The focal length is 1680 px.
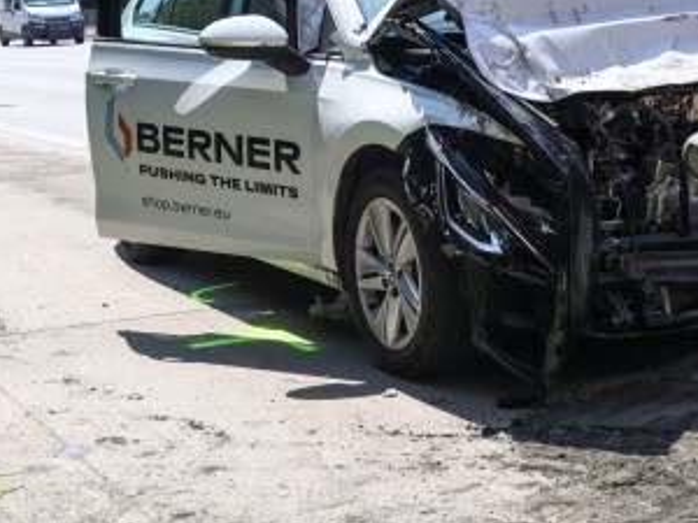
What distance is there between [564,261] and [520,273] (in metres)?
0.16

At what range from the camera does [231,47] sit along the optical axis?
21.5 feet

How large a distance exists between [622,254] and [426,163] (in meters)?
0.75

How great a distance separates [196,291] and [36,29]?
1793 inches

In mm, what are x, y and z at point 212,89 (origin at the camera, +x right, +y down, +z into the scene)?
(-580, -733, 7128)

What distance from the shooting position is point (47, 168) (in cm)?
1407

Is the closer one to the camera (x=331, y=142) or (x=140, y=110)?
(x=331, y=142)

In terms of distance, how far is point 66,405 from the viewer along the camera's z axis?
5.99 metres

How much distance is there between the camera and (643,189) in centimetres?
562

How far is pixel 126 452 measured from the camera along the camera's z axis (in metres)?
5.37

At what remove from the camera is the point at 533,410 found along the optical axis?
558 cm

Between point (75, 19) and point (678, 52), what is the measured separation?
4787 centimetres

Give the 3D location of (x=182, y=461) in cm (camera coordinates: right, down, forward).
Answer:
(-52, 62, 525)

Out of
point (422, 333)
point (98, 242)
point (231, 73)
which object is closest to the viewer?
point (422, 333)

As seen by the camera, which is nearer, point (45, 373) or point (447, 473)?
point (447, 473)

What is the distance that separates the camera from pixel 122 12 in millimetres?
8113

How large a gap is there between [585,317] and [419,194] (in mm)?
770

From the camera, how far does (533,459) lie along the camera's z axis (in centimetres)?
508

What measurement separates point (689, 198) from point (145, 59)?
2.93 metres

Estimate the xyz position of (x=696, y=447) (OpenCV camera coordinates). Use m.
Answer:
(1.05, 0.56, 5.09)

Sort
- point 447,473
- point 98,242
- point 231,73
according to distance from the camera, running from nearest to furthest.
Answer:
point 447,473 < point 231,73 < point 98,242

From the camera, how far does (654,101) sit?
5.75 m

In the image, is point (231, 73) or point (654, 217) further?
point (231, 73)
